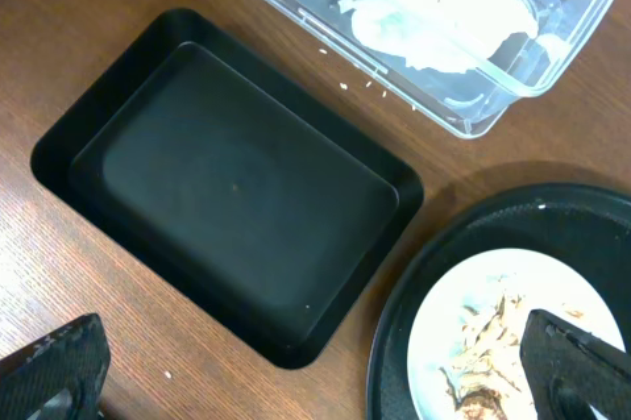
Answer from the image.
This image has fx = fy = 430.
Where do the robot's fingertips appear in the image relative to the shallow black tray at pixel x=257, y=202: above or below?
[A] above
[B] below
B
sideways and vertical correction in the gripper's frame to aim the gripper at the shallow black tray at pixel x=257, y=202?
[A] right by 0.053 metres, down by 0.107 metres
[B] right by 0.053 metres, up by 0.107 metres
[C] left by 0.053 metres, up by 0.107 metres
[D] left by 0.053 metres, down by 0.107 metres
D
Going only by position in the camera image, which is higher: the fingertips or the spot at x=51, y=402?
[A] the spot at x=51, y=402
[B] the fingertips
B
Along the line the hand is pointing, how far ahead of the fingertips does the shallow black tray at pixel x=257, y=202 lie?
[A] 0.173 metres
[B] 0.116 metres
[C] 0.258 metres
C
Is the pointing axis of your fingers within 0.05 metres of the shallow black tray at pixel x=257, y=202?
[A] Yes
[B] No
B
